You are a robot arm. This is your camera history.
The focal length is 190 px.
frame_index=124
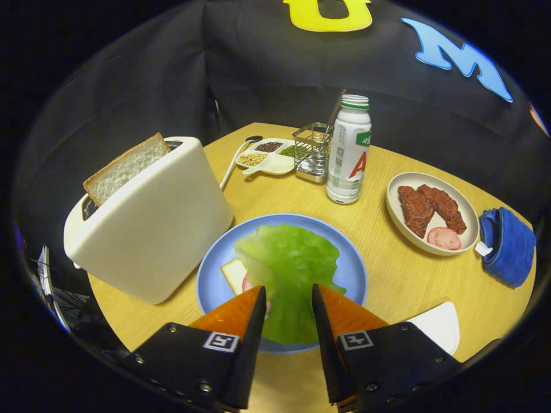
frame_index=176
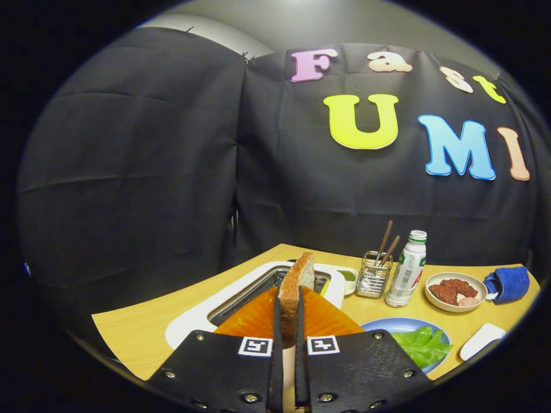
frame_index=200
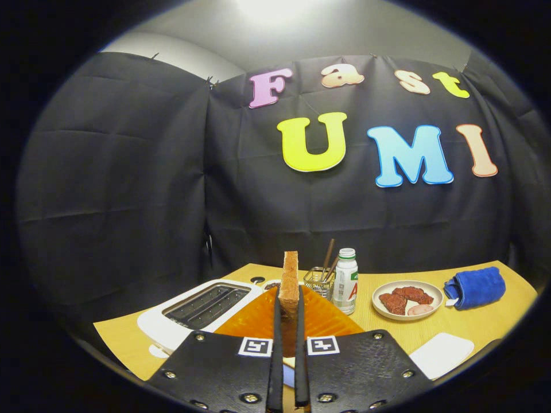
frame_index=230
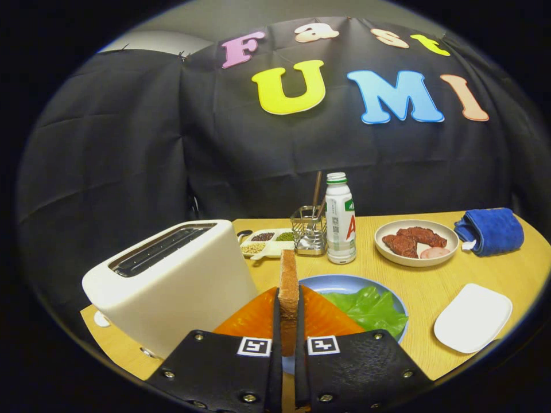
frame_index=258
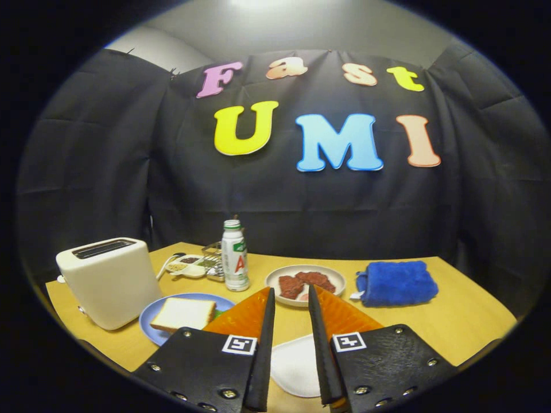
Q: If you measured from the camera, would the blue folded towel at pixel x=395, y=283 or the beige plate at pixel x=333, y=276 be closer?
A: the blue folded towel
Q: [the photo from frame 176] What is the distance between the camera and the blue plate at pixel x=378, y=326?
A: 0.235 metres
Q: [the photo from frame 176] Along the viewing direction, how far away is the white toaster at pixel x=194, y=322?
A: 0.115 metres
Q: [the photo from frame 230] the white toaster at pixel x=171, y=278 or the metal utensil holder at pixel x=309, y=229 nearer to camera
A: the white toaster
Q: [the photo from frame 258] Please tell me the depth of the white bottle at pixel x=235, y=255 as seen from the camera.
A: 0.423 metres
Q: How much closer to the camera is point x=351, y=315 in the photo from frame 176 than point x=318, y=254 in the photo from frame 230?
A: 0.109 metres
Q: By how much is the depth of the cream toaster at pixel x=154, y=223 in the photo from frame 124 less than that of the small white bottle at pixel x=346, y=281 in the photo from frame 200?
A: 0.180 metres
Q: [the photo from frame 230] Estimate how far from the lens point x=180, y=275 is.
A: 0.143 metres
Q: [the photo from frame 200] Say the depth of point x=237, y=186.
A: 0.916 metres
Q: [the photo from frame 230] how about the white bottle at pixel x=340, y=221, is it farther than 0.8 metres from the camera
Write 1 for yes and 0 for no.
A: 0
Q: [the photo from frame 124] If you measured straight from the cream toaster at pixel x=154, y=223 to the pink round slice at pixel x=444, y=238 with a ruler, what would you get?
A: 0.398 metres
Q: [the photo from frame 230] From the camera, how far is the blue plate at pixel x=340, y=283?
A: 0.272 metres
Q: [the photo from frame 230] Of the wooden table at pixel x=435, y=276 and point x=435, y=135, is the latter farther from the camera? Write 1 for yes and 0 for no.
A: 1
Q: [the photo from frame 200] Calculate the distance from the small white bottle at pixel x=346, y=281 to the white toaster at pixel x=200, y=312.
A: 0.300 metres
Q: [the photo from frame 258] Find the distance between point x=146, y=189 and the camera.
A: 0.921 metres
